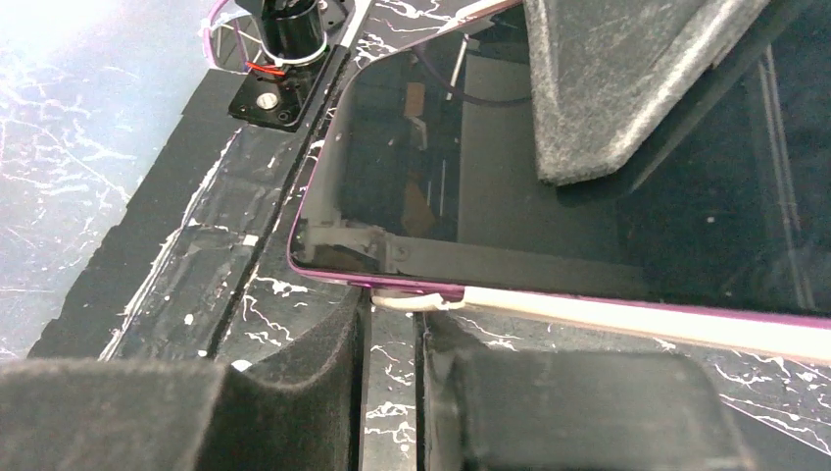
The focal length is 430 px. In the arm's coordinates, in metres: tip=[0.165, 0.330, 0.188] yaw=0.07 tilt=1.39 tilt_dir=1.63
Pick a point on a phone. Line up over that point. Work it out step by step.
Phone: pixel (688, 260)
Where the gripper would land: (393, 290)
Offset right in the image ≈ 0.038 m
Offset up in the image ≈ -0.035 m (measured in the arm's xy plane; from this camera angle, the point appears above the landing spot)
Image right, in the arm's axes = (cos(yaw), sin(yaw)) = (cos(0.07), sin(0.07)) = (0.998, 0.070)
Image up, in the arm's axes = (-sin(yaw), cos(yaw)) = (-0.070, 0.998)
Move = offset right · image right + offset up · image up = 0.038 · (0.998, 0.070) + (-0.035) · (-0.070, 0.998) = (0.040, -0.032) m
Target = tip + move = (0.165, 0.330) + (0.040, -0.032) = (0.205, 0.298) m
Distance to move = √(0.040² + (-0.032)²) = 0.051 m
Lined up already (within 0.02 m)? 0.051 ≥ 0.02, so no
